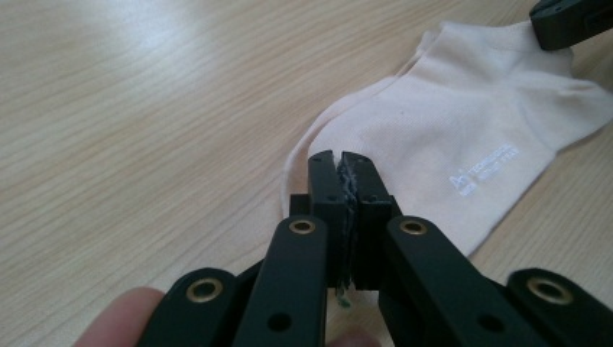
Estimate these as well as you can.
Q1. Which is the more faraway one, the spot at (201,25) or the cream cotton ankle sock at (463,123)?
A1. the spot at (201,25)

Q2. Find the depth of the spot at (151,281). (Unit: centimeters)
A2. 11.8 centimeters

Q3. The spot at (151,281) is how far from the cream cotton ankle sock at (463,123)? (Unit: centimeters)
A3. 15.1 centimeters

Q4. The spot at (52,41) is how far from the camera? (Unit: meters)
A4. 0.173 meters

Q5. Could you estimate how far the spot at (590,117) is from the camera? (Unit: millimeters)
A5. 163 millimeters

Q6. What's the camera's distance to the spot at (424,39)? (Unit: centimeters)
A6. 19.1 centimeters

